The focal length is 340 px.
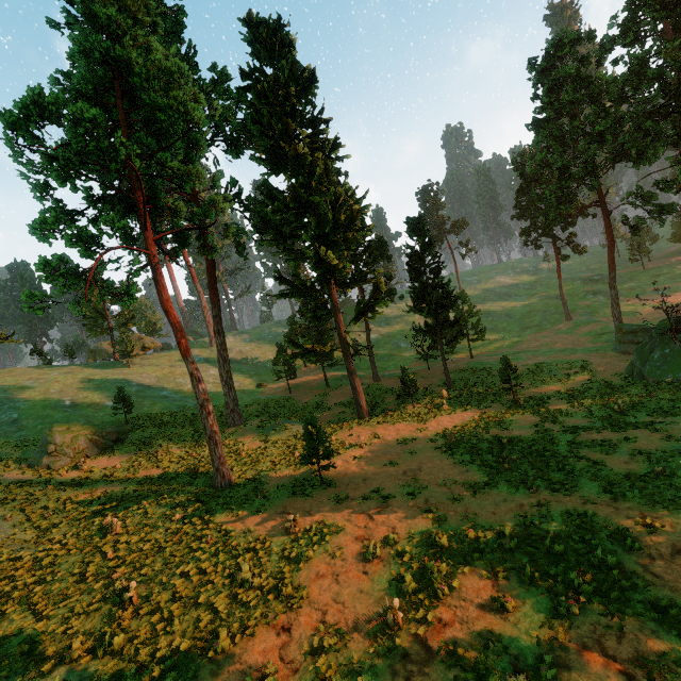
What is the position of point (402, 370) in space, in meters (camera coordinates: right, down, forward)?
(5.22, 2.54, 28.56)

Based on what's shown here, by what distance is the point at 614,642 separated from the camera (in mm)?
7590

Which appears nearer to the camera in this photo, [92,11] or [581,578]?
[581,578]

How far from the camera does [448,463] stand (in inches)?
704

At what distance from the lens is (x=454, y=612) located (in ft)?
29.7

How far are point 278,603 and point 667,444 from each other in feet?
56.1

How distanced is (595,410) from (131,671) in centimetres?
2528

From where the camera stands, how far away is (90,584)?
36.6ft

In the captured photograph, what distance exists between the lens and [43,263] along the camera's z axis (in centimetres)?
1423

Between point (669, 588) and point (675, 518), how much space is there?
3.29 meters

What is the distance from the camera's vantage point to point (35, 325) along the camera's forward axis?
242 feet

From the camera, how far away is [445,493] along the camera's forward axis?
15.1m

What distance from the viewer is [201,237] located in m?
22.4

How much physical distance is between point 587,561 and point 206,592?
38.2 feet

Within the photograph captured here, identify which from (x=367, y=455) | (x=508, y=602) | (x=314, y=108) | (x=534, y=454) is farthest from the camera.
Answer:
(x=314, y=108)

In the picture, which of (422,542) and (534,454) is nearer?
(422,542)

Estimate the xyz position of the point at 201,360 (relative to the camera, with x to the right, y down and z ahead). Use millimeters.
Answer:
(-23041, 3266, 56500)

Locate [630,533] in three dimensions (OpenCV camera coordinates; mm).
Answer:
(8848, 5893, 10391)

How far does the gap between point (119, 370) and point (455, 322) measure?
45377 mm

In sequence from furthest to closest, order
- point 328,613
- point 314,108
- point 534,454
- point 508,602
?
point 314,108, point 534,454, point 328,613, point 508,602

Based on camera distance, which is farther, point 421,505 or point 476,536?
point 421,505

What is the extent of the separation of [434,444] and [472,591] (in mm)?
11446

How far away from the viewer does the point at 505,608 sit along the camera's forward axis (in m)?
8.80
